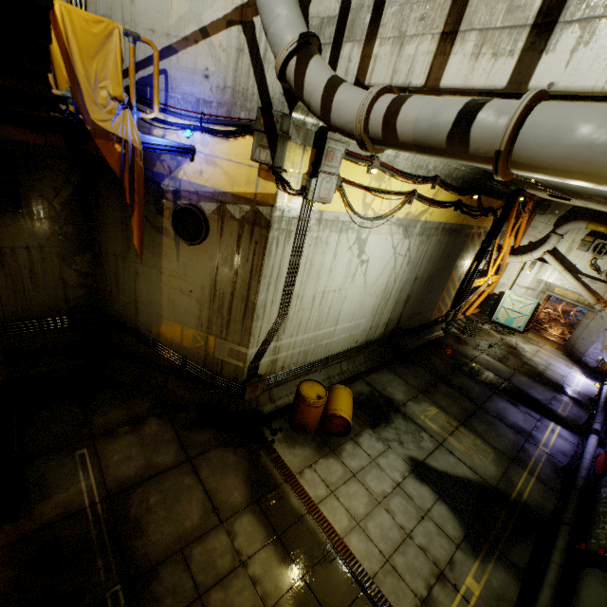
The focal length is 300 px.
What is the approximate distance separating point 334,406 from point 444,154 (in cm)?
656

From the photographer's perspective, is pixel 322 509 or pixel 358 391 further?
pixel 358 391

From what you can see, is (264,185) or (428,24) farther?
(264,185)

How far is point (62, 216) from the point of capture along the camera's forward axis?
6516 millimetres

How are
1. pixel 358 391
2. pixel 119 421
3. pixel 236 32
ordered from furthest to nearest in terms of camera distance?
pixel 358 391
pixel 119 421
pixel 236 32

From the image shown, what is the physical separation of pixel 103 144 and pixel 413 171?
684 centimetres

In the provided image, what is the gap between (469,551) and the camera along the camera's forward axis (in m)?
6.19

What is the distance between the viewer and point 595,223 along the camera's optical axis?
14.9 meters

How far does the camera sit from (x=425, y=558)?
5.89 meters

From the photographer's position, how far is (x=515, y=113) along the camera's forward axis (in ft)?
7.29

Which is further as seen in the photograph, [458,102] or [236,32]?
[236,32]

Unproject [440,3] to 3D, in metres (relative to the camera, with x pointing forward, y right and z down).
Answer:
(3.07, 1.39, -3.03)

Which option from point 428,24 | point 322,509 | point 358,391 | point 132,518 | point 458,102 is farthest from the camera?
point 358,391

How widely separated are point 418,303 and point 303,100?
9987 mm

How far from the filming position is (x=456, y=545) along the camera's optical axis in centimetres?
623

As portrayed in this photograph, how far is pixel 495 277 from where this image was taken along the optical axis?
17828 mm

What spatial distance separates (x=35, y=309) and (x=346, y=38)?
27.0ft

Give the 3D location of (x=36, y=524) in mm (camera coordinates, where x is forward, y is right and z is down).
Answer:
(5016, -4412, 3644)

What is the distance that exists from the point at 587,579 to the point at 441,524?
8.19ft

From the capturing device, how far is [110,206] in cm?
657

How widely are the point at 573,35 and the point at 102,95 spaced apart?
18.8 ft

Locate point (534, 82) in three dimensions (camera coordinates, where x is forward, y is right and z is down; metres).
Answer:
(2.61, 1.99, -1.90)

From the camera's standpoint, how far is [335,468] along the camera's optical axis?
718 cm
